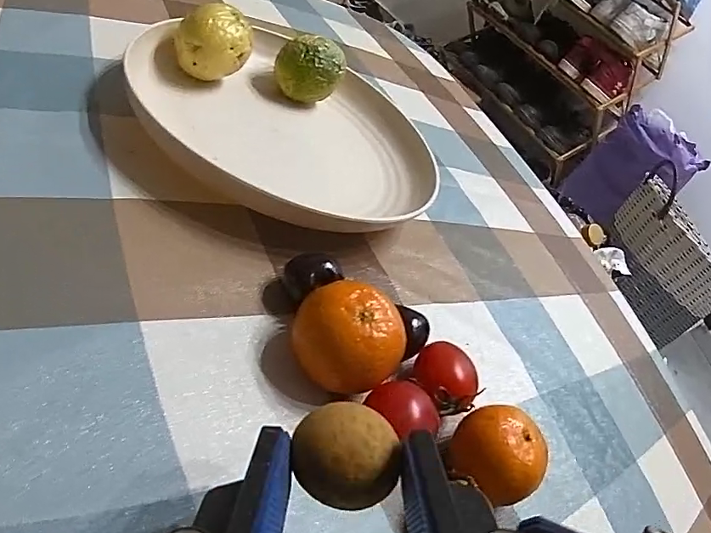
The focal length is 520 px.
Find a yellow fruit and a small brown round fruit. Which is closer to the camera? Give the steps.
Yellow fruit: pixel (215, 32), depth ≈ 25.8 cm
Small brown round fruit: pixel (347, 450), depth ≈ 11.8 cm
Depths: 11.8 < 25.8
Closer to the camera: small brown round fruit
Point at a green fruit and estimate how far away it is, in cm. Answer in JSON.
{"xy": [309, 67], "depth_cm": 30.4}
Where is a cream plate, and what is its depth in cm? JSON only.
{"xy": [342, 163], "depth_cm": 30.8}
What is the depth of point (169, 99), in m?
0.26
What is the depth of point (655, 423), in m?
0.32
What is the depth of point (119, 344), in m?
0.17
